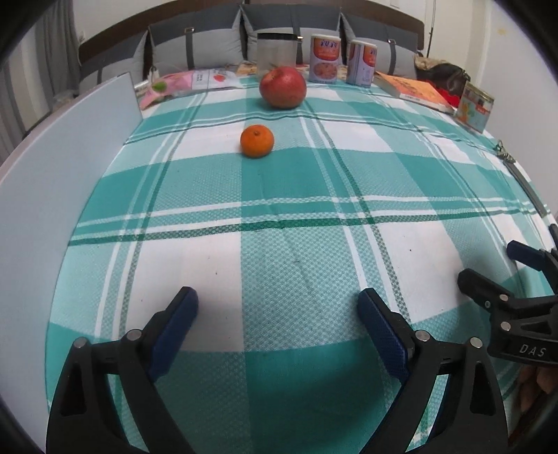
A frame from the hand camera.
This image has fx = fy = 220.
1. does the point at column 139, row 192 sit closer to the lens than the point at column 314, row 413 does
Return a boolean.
false
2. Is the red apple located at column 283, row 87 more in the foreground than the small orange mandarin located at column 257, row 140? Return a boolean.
false
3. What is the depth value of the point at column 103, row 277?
119 mm
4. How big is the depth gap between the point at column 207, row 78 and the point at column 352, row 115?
64 mm
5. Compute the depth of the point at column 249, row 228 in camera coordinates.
144 mm
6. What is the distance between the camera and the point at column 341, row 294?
115 mm
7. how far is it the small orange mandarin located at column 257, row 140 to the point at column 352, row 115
179 mm
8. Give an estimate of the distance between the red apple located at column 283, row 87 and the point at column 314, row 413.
319 mm
